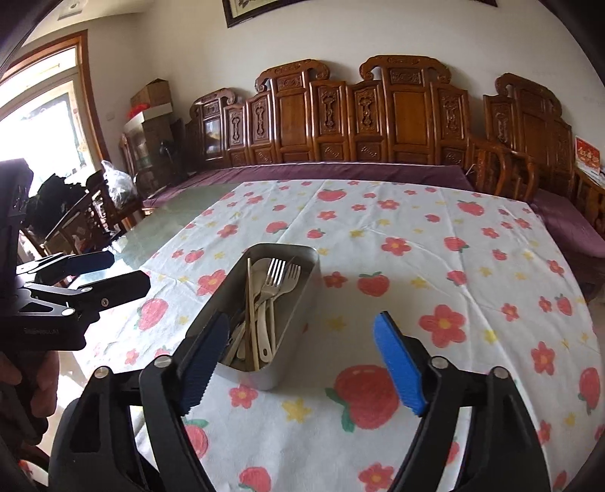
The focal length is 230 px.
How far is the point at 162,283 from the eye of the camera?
427 millimetres

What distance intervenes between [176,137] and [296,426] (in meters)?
2.250

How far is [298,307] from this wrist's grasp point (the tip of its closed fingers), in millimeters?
136

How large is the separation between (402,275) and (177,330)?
36.9cm

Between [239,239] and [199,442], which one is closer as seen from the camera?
[199,442]

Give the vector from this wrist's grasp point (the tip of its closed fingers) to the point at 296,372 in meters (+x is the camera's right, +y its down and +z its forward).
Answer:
(-0.007, 0.100, 0.120)

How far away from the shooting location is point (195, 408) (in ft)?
0.714

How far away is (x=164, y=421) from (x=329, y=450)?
0.662ft

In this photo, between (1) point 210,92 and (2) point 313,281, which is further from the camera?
(1) point 210,92

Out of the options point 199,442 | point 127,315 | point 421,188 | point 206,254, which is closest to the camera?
point 199,442

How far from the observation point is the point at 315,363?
0.837 feet

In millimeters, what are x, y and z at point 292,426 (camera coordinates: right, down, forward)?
(-9, 178, 196)

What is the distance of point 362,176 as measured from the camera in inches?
39.25

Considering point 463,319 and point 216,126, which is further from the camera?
point 216,126

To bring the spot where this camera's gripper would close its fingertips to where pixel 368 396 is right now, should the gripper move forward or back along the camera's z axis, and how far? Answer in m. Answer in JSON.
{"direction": "forward", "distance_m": 0.080}

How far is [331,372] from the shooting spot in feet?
0.793

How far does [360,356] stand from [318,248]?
230mm

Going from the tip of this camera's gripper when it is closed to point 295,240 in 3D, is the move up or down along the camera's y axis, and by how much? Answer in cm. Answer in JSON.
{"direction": "up", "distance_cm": 6.7}

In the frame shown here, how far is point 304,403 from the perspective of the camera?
0.216 m

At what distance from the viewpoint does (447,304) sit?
28.0 cm

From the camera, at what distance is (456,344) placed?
23.0cm

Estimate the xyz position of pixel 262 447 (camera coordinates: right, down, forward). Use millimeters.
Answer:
(-40, 198, 177)

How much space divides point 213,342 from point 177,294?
362 millimetres

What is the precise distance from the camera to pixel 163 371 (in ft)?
0.204

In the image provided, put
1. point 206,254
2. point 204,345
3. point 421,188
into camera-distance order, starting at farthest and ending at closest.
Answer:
point 421,188 > point 206,254 > point 204,345

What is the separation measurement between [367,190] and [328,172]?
21.98 inches

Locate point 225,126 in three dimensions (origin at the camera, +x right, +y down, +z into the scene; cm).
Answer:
(-56.7, -96.2, 149.1)
